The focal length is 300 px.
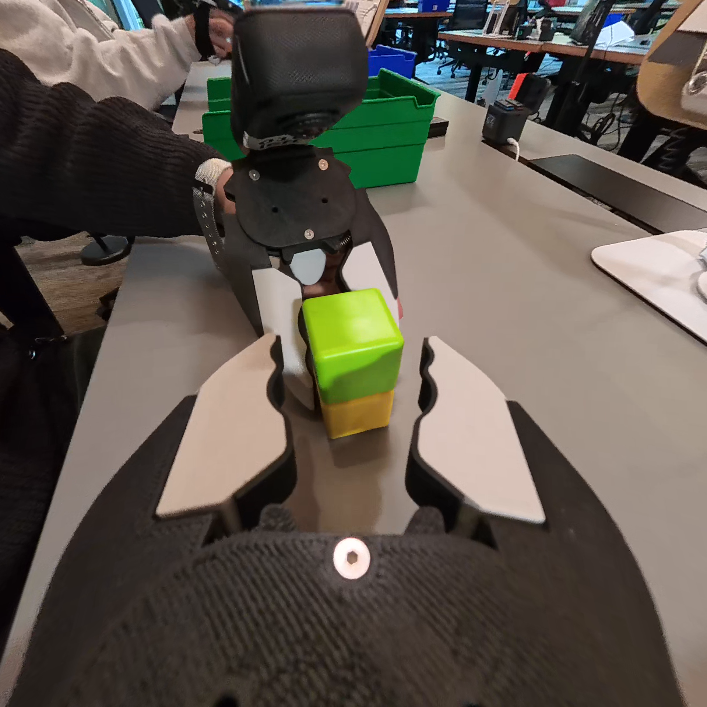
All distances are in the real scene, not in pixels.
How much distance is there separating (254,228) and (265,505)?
0.147 metres

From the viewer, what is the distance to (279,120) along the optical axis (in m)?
0.112

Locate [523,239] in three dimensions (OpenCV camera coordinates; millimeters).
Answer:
(195, -131, 341)

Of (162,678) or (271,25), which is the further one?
(271,25)

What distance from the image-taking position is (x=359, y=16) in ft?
2.878

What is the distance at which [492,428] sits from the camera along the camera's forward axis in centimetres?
8.2

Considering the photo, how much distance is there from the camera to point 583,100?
1783mm

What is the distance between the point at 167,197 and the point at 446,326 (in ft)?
0.848

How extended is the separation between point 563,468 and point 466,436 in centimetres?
2.2

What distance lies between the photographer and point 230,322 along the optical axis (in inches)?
10.22

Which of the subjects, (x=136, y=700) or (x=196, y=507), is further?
(x=196, y=507)

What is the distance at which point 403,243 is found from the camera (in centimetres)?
33.8

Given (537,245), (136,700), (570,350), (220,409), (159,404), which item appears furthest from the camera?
(537,245)

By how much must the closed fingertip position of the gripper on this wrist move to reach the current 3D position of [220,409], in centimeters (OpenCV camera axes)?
(-3.8, 2.3, -6.0)

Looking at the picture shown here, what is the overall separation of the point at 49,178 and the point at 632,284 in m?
0.517

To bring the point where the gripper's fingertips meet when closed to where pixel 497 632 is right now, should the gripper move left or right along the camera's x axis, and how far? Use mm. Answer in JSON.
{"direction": "right", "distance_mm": 21}

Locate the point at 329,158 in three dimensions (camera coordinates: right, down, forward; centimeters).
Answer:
(-1.4, -11.7, 17.7)

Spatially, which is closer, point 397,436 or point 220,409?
point 220,409

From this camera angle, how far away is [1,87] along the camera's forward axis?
0.708 ft

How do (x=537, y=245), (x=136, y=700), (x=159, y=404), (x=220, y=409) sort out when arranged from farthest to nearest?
(x=537, y=245) > (x=159, y=404) > (x=220, y=409) > (x=136, y=700)

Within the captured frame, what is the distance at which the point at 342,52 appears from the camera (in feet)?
0.318

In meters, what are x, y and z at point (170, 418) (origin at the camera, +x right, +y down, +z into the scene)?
(-0.051, 0.018, 0.083)

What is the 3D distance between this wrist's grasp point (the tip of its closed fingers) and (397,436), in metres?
0.081

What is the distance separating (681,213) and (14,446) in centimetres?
71.6

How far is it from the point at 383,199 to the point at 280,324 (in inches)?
12.61

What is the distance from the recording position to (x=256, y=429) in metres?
0.079

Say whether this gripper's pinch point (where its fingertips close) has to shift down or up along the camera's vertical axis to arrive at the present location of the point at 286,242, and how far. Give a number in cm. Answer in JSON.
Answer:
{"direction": "up", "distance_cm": 5.7}
